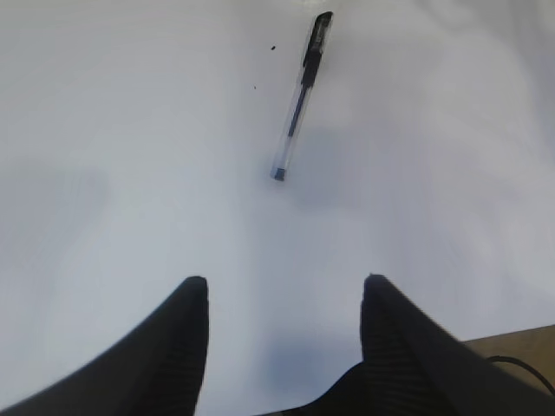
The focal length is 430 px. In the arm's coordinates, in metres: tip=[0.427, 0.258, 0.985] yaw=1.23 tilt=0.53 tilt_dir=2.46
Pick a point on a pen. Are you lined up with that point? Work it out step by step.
Pen: pixel (315, 49)
Spot straight below the gripper: (229, 270)
Error right in the picture: about 0.066 m
Error up in the picture: about 0.181 m
Picture right, in the arm's axes = (cos(yaw), sin(yaw)) = (cos(1.23), sin(1.23)) = (0.334, 0.942)
Picture up, in the arm's axes = (-sin(yaw), cos(yaw)) = (-0.942, 0.334)
Move = error right * picture right + error up * picture up = 0.066 * (0.334, 0.942) + 0.181 * (-0.942, 0.334) = (-0.148, 0.123) m
New position = tip + move = (0.427, 0.258) + (-0.148, 0.123) = (0.279, 0.381) m
Distance to move = sqrt((-0.148)^2 + 0.123^2) = 0.192 m
Lined up (within 0.02 m)? 0.192 >= 0.02, so no
